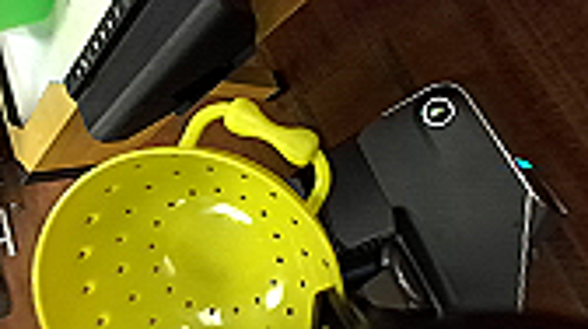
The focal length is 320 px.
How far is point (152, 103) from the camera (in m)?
0.308
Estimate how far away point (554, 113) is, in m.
0.711
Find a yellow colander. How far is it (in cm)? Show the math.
Pixel: (183, 246)
Edge pixels: (54, 213), (313, 213)
Span in the image = 313 − 54 = 259 px
Physical span ≈ 12.7 cm
Depth = focal length × physical span / span in the image = 320 × 12.7 / 259 = 15.7 cm
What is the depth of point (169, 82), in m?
0.282
